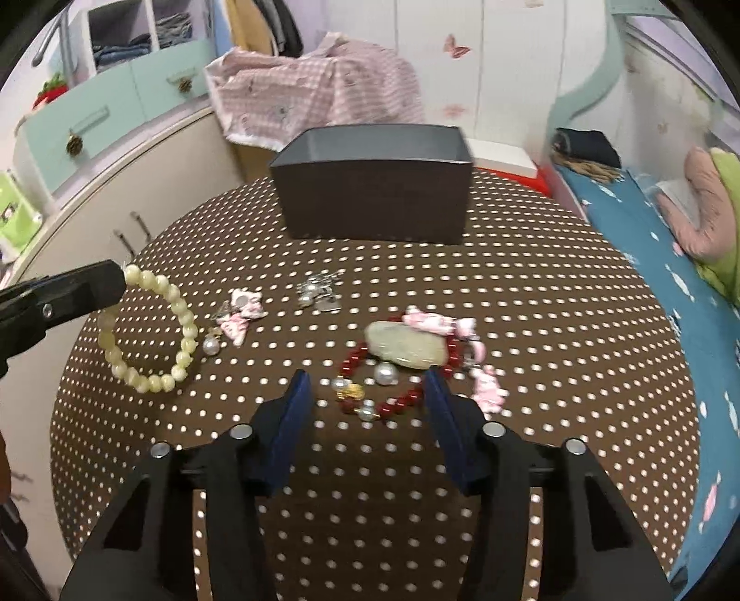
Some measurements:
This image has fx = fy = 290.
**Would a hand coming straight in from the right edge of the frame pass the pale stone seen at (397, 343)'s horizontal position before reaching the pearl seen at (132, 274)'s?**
yes

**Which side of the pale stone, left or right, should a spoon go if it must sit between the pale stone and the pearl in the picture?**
left

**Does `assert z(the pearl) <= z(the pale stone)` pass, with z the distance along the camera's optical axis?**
yes

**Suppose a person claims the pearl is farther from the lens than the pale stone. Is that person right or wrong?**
wrong

